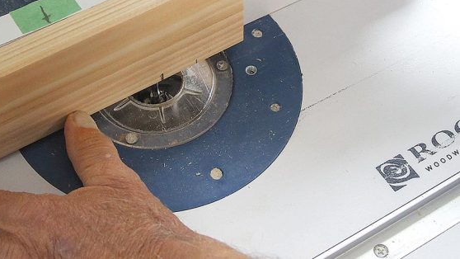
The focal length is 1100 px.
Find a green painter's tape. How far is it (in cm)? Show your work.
Position in the image: (44, 11)
Opposite edges: (15, 23), (74, 0)
Size in the image = √((74 − 15)² + (23 − 0)²) = 63 px
Real size ≈ 4.0 cm
Depth = focal length × real size / size in the image = 1100 × 4.0 / 63 = 69.8 cm
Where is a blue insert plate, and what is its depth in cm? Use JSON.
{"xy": [209, 151], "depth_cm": 72.1}
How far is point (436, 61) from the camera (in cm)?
76.1
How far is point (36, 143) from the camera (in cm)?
72.9
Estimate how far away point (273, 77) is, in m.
0.759
